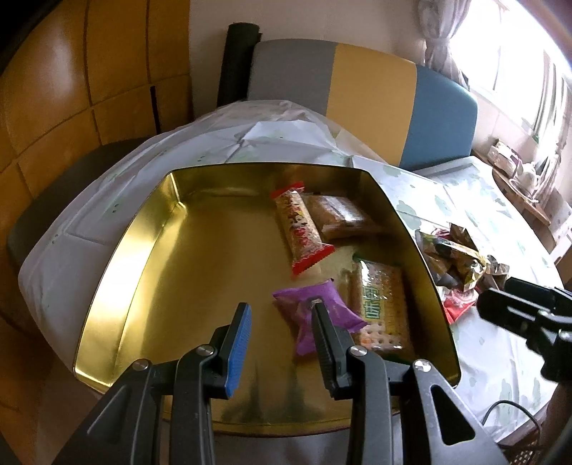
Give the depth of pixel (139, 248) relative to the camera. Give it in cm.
19.9 centimetres.
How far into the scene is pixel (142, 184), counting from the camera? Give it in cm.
32.1 centimetres.
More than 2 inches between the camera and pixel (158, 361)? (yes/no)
Yes.
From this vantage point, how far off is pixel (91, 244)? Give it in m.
0.229 metres.
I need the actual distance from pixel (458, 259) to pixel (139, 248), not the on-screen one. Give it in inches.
14.5 inches.
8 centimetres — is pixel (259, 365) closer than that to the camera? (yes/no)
No.
